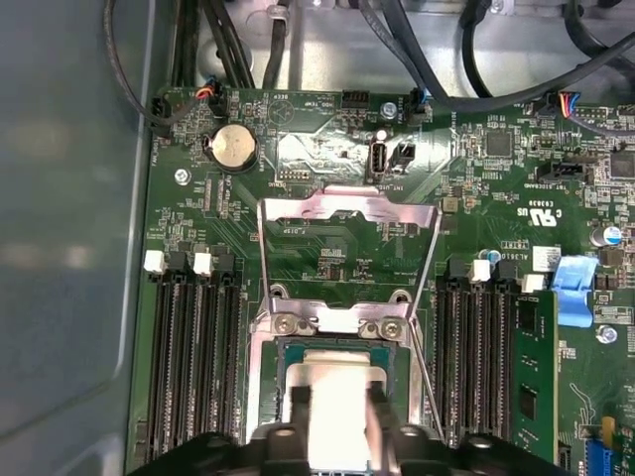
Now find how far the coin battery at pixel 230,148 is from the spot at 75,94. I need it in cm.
6.4 centimetres
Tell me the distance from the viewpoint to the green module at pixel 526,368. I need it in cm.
15.9 centimetres
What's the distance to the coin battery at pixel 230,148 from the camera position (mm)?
178 millimetres
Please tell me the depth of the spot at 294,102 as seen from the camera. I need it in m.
0.186 metres
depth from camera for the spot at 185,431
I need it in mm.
170 millimetres
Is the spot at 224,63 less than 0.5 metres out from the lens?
yes
